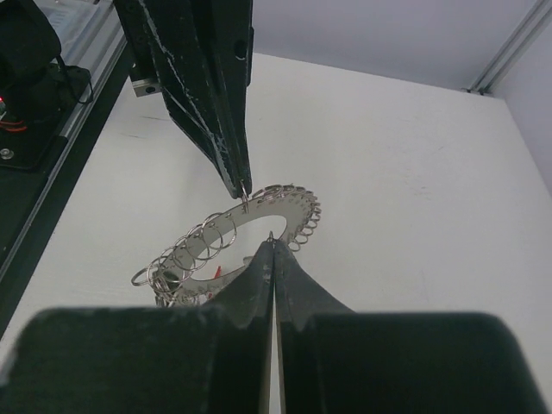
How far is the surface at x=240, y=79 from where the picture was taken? 17.7 cm.
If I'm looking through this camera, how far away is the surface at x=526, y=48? 62.7 cm.
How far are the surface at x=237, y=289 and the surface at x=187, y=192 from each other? 35.8 cm.
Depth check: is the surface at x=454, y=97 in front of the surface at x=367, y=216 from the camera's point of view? No.
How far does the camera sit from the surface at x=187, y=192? 43.2 cm.
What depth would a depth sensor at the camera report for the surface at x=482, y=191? 51.8 cm.
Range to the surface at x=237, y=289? 9.3 cm.
